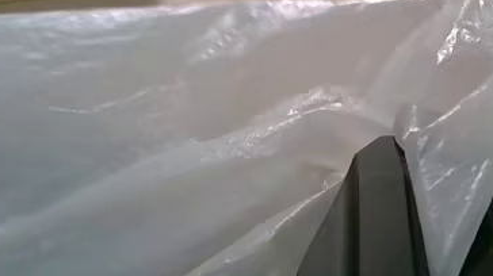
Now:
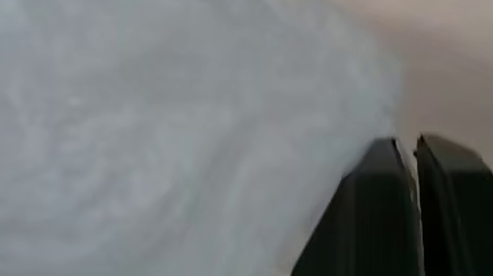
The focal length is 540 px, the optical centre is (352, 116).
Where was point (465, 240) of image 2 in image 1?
on the gripper
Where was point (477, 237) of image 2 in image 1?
on the gripper
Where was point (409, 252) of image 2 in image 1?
on the gripper
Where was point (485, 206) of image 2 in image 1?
on the gripper
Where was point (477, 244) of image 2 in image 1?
on the gripper
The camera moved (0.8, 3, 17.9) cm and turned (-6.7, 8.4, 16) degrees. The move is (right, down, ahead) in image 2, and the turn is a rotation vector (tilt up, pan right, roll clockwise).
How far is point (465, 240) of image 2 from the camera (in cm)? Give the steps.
In image 1: it moves with the camera, so can't triangulate
Depth ≈ 6.5 cm
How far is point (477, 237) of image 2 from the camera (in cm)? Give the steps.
In image 1: it moves with the camera, so can't triangulate
Depth ≈ 6.5 cm
